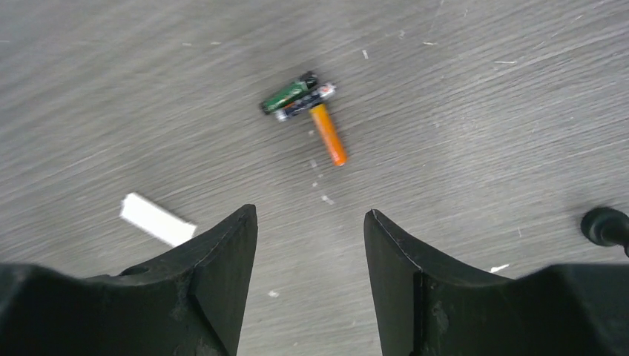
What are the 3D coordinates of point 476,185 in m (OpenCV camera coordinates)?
(0.111, 0.004, 0.222)

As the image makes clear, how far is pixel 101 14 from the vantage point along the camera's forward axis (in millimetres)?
237

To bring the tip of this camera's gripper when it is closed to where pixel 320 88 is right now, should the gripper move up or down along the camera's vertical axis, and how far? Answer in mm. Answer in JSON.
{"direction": "up", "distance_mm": 78}

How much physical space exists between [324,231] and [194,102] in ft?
0.457

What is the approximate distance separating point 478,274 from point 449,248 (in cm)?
17.3

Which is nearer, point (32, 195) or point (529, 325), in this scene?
point (529, 325)

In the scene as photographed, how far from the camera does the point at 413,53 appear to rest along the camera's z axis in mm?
209

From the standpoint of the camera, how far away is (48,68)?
0.254m

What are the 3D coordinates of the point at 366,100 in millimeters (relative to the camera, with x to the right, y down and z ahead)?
(35, -54, 221)

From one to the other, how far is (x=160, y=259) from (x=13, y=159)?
0.982 ft

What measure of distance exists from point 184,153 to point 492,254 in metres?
0.245

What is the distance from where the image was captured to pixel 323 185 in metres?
0.240

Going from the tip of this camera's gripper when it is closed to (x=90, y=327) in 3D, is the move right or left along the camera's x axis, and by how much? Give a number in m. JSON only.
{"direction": "left", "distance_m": 0.029}

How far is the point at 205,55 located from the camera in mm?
232

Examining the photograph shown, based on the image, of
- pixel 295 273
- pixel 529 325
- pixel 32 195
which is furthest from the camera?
pixel 32 195

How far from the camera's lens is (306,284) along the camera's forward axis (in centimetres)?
26.2

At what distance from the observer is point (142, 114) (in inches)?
9.86

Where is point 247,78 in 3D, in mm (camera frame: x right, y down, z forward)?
(-50, -73, 231)

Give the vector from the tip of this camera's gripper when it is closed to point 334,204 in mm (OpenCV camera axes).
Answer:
(16, 2, 93)

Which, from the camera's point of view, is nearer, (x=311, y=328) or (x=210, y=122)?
(x=210, y=122)

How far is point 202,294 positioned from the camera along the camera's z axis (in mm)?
78

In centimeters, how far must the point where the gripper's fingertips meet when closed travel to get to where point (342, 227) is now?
10.1

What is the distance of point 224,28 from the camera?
0.225 metres

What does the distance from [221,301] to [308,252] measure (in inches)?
6.43

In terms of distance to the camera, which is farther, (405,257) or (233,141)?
(233,141)

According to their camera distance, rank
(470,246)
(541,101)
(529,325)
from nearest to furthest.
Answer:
(529,325) → (541,101) → (470,246)

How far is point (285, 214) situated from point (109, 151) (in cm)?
15.7
